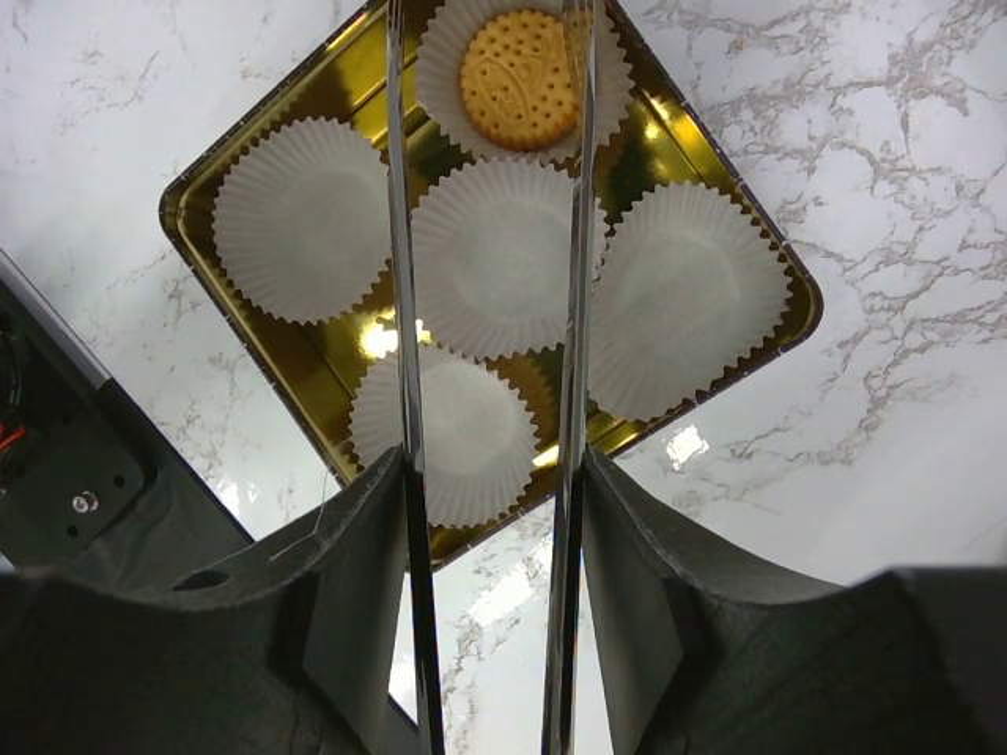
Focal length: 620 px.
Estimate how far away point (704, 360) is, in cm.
20.9
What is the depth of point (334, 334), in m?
0.246
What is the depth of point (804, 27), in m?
0.223
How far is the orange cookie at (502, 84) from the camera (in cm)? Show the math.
Physical size ≈ 4.0 cm
Edges: (463, 91), (568, 73)
Size in the image = √((568 - 463)² + (91 - 73)²) = 107 px
Distance = focal length × physical size / size in the image = 620 × 4.0 / 107 = 23.2 cm
